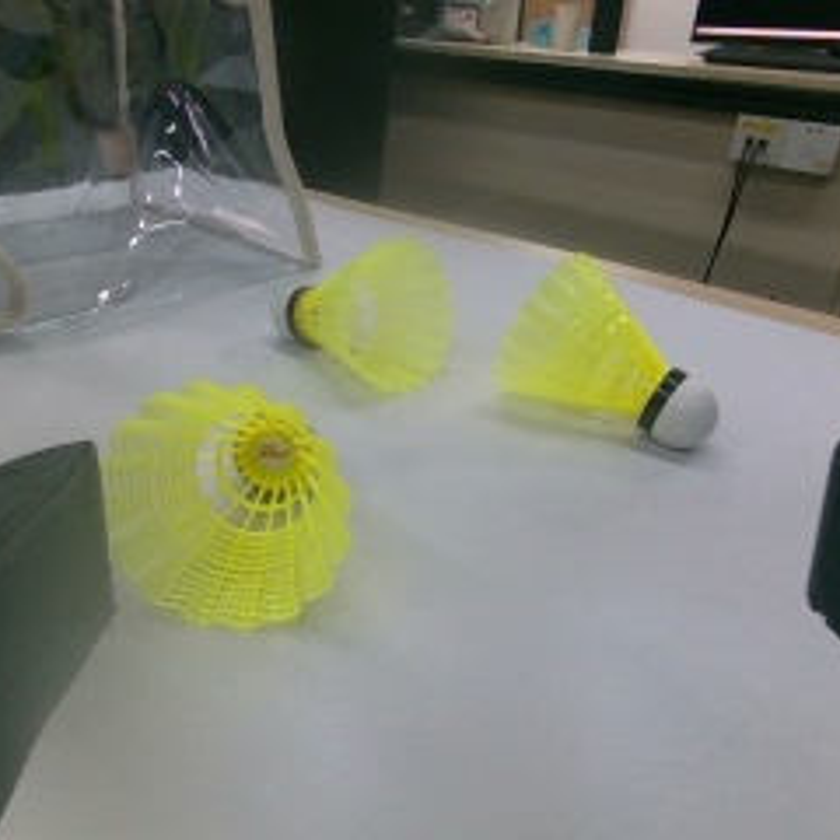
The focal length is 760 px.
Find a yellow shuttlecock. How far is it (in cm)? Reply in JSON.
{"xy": [225, 488], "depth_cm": 22.6}
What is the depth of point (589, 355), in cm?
28.9
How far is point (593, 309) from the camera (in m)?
0.289
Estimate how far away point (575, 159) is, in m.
1.584
